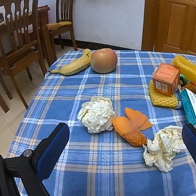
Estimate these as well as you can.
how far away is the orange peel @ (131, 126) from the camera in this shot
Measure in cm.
19.2 cm.

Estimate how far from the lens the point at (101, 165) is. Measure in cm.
18.1 cm.

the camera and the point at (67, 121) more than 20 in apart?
No.

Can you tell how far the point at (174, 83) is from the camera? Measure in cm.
22.5 cm.

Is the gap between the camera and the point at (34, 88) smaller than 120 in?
Yes.

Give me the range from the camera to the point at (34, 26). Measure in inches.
33.9 in.

